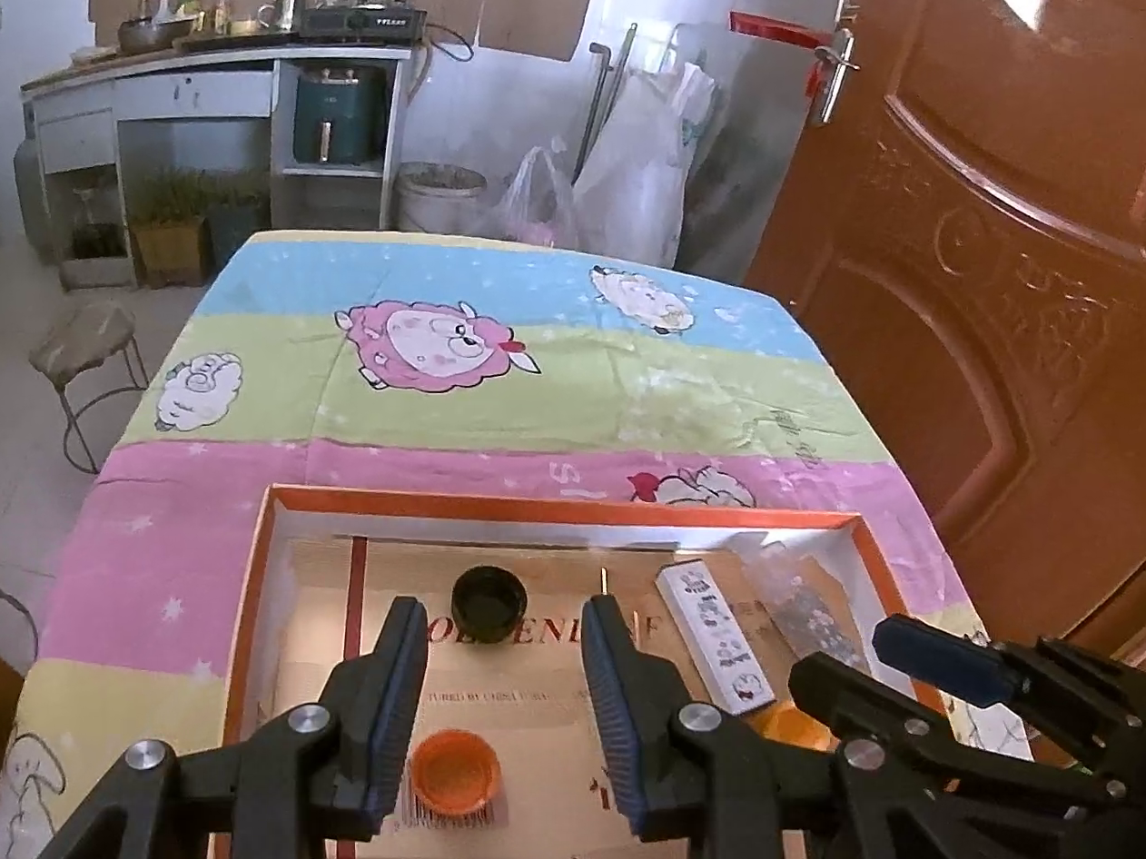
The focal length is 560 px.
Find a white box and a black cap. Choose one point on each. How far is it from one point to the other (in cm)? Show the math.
White box: at (715, 636), depth ≈ 22.0 cm
Black cap: at (488, 597), depth ≈ 22.1 cm
Difference across the image ≈ 9.9 cm
Depth difference = 22.1 - 22.0 = 0.1 cm
Distance = sqrt(difference across the image^2 + depth difference^2) = sqrt(9.9^2 + 0.1^2) = 9.9 cm
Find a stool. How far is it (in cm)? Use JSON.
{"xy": [83, 342], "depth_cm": 84.4}
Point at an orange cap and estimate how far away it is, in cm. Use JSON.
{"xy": [454, 769], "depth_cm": 16.7}
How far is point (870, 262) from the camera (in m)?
0.642
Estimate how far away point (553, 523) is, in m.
0.241
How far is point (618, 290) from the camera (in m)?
0.457
